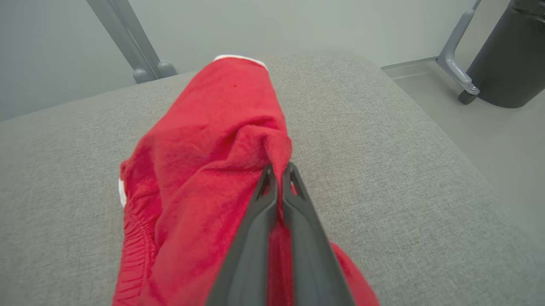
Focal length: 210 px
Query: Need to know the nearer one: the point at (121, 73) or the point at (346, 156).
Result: point at (346, 156)
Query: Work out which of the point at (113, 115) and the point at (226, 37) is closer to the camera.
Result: point at (113, 115)
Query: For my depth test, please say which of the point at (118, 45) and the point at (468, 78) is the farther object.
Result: point at (468, 78)
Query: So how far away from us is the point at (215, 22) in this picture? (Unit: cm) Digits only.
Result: 50.5
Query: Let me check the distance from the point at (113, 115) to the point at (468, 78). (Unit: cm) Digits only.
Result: 98.9
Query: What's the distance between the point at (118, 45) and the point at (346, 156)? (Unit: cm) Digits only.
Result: 58.7
